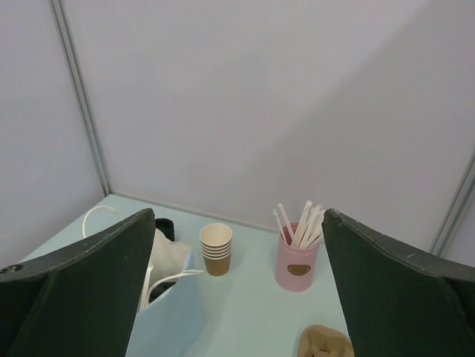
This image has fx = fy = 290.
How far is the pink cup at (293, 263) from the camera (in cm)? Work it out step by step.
Physical size ≈ 9.2 cm
Edge pixels: (278, 261), (313, 267)
Size in the image = sqrt((313 - 278)^2 + (267 - 261)^2) = 36 px
Depth = focal length * physical size / size in the image = 290 * 9.2 / 36 = 74.1 cm
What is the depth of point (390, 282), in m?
0.083
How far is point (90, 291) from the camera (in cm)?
8.6
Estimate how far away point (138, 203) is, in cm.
112.8
